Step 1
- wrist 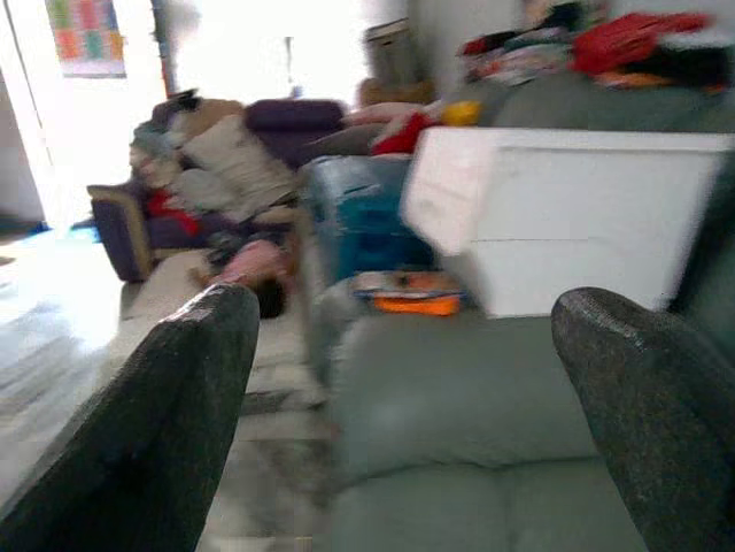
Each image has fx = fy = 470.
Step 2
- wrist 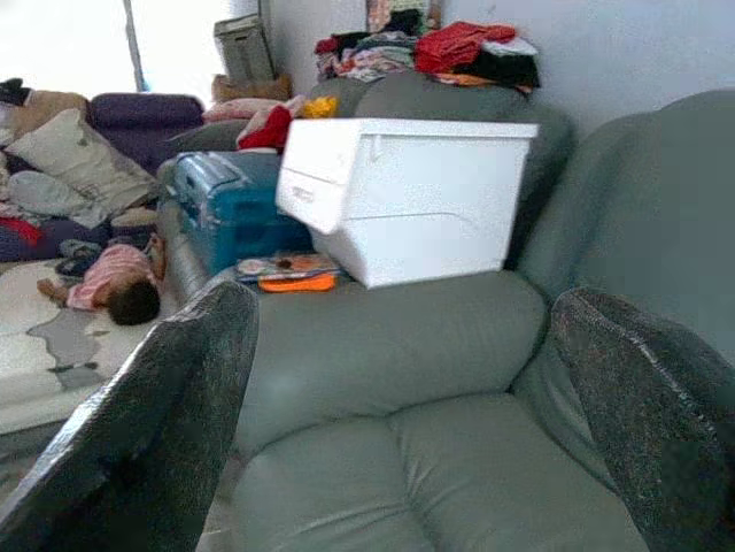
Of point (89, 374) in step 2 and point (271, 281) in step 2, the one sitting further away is point (89, 374) in step 2.
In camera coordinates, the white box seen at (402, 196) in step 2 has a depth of 78 cm.
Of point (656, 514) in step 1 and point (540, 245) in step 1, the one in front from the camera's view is point (656, 514) in step 1.
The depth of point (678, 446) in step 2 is 7 cm.
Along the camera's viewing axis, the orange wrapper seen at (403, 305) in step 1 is 75 cm out.
